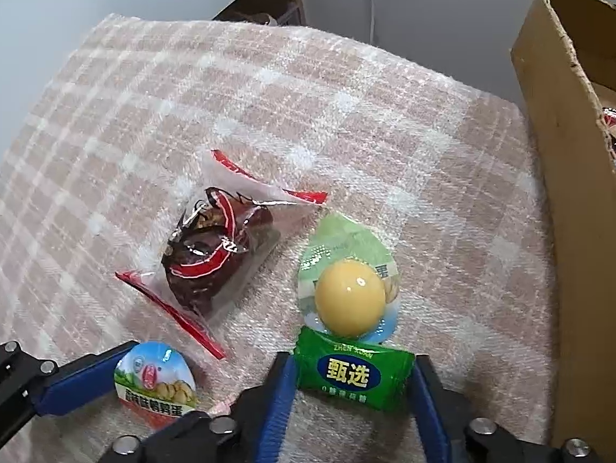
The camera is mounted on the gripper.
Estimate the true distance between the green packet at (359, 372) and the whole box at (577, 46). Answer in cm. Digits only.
21.8

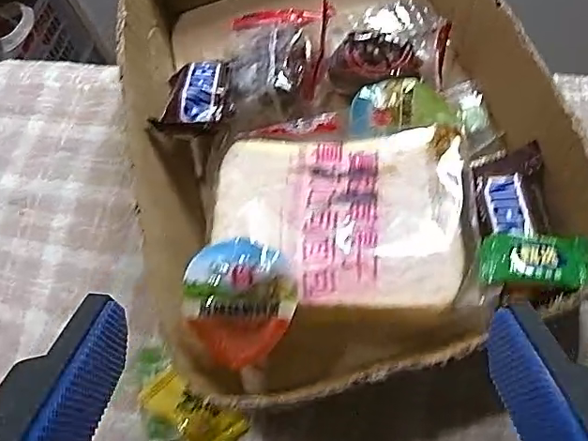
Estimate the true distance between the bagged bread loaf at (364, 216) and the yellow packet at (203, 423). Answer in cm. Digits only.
11.2

